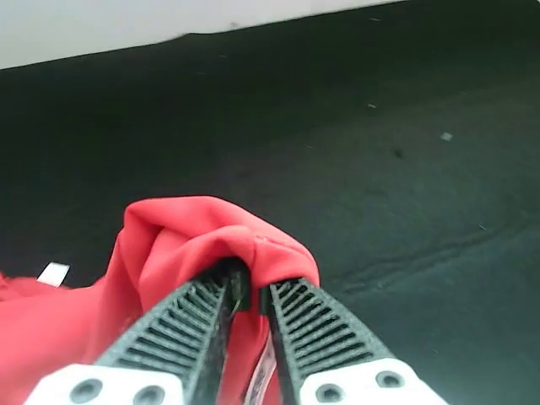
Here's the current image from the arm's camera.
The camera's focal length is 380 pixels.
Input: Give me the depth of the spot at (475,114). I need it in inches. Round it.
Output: about 14 in
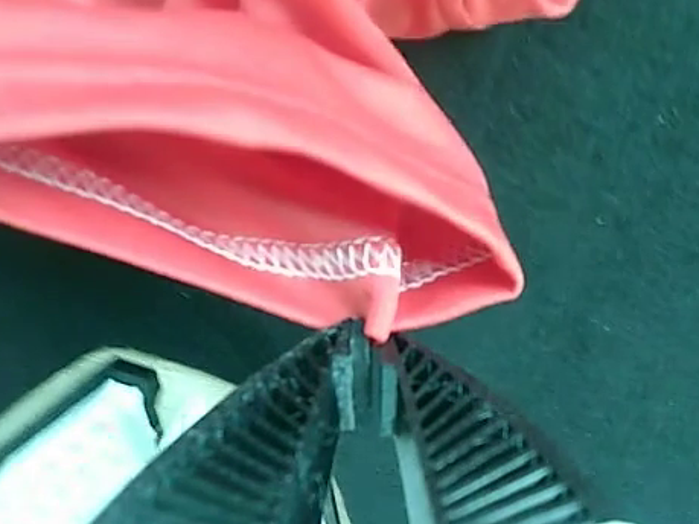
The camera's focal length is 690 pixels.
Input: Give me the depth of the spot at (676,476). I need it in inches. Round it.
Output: about 10 in
